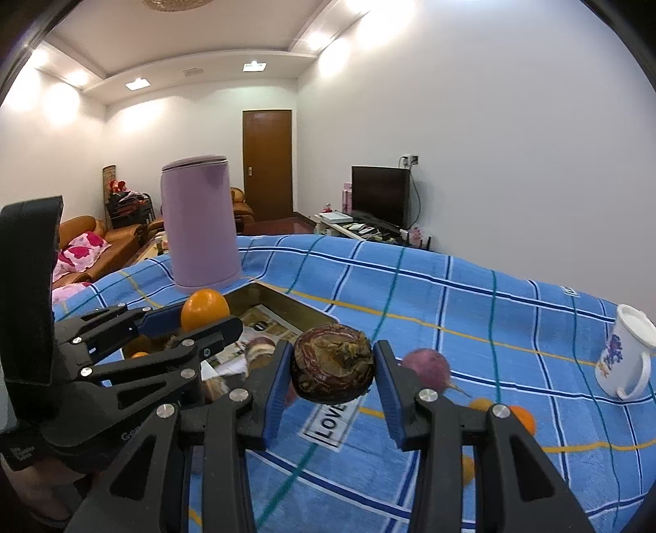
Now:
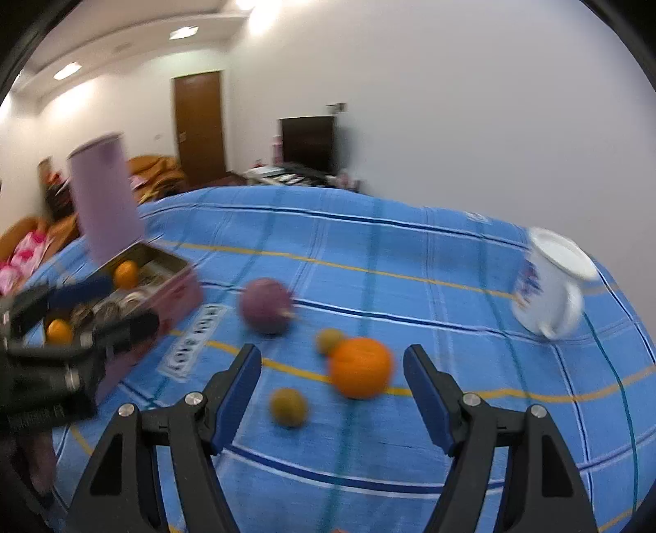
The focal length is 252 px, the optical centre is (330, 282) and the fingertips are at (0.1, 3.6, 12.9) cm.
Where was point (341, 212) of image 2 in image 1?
[461, 281]
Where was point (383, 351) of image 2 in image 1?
[532, 417]
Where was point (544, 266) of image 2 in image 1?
[626, 338]
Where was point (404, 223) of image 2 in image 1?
[517, 297]
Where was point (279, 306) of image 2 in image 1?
[444, 377]
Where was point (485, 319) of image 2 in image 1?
[578, 385]
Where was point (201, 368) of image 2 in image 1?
[355, 436]
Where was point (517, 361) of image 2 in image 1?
[603, 420]
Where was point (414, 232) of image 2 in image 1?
[525, 306]
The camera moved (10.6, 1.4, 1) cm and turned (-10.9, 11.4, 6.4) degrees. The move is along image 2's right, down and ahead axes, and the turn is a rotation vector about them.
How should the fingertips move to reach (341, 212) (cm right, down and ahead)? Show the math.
Same point in image 1: (461, 281)
Lens distortion: too large to triangulate
Estimated depth ≈ 35.2 cm
Right of the camera ≈ 1.6 cm
Down from the camera ≈ -10.1 cm
From the fingertips = (right, down, depth) - fingertips = (1.6, -10.1, 35.2) - (0.1, 3.6, 12.9) = (1.5, -13.7, 22.3) cm
Would the fingertips close on that exact spot? no
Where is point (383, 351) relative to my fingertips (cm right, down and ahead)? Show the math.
Same point in image 1: (532, 417)
Lens distortion: too large to triangulate
Estimated depth ≈ 17.3 cm
Right of the camera ≈ 3.8 cm
Down from the camera ≈ 5.0 cm
From the fingertips = (right, down, depth) - fingertips = (3.8, 5.0, 17.3) - (0.1, 3.6, 12.9) = (3.7, 1.4, 4.4) cm
Would the fingertips close on that exact spot? no
